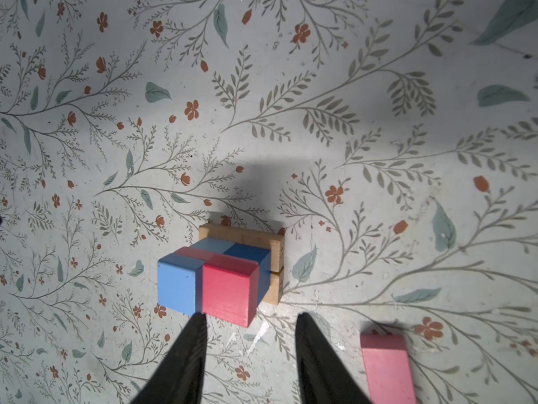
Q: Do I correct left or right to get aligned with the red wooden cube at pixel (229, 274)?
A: Pretty sure it's left.
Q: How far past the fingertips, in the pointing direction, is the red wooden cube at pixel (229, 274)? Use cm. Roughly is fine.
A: About 4 centimetres, forward only.
